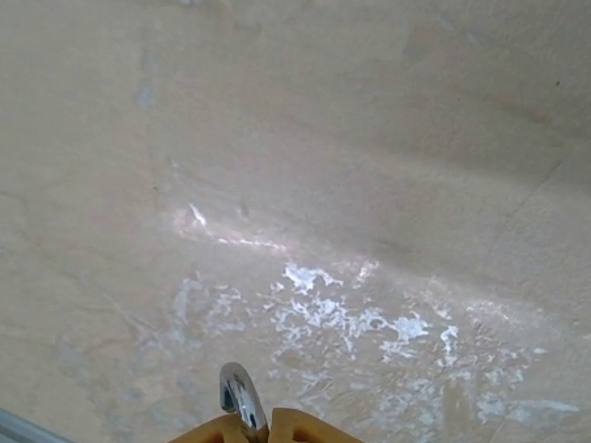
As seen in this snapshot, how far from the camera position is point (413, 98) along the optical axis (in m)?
0.146

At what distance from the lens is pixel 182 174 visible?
178mm

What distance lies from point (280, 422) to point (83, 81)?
14.6 centimetres

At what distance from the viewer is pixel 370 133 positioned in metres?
0.153

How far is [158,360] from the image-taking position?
0.685 feet

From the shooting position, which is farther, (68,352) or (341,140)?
(68,352)

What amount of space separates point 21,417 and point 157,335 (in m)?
0.116

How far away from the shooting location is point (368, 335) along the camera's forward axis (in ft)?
0.568

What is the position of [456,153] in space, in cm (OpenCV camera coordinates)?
(4.4, -1.9, 14.7)

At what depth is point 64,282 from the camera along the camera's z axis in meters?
0.214

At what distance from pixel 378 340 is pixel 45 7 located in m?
0.161

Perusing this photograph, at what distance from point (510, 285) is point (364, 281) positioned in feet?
0.141

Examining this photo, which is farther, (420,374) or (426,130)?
(420,374)

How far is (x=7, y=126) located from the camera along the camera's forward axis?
7.79 inches

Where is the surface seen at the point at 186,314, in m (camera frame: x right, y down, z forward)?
(-0.043, 0.036, 0.197)

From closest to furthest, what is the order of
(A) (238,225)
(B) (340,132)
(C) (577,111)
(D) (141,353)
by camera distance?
(C) (577,111)
(B) (340,132)
(A) (238,225)
(D) (141,353)

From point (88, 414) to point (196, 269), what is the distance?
0.358ft

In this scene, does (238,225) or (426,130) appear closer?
(426,130)

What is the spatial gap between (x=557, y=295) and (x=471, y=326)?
0.025 metres

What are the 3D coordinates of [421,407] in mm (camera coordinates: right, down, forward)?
(43, 63, 174)

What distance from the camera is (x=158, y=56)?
0.550 feet

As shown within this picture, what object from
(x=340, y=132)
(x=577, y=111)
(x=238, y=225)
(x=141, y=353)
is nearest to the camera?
(x=577, y=111)

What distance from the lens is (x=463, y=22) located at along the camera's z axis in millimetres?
137
